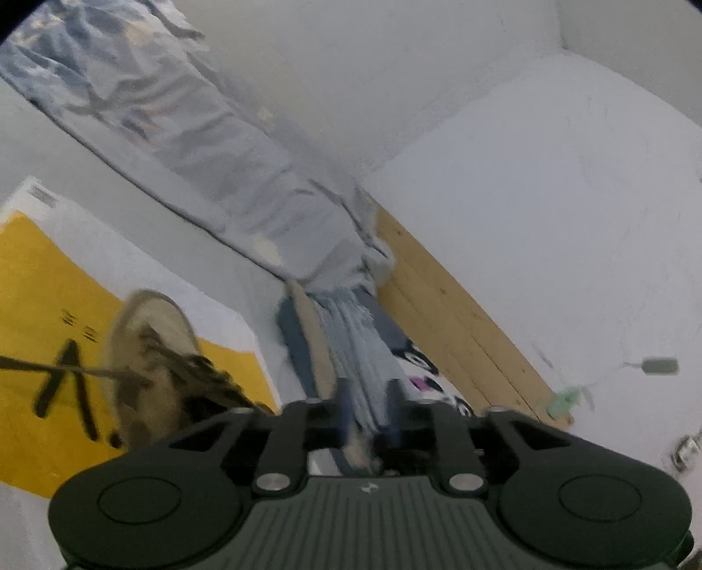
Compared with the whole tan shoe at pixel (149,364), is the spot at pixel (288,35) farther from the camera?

Yes.

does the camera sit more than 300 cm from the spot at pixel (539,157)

No.

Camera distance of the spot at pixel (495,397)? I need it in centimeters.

It's about 102.6 cm away.

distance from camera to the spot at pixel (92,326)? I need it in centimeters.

Its depth is about 19.7 cm.

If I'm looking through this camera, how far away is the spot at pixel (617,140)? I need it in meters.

The depth is 1.180 m.

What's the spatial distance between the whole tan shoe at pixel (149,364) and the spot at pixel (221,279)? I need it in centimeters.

Just about 38.1 cm.

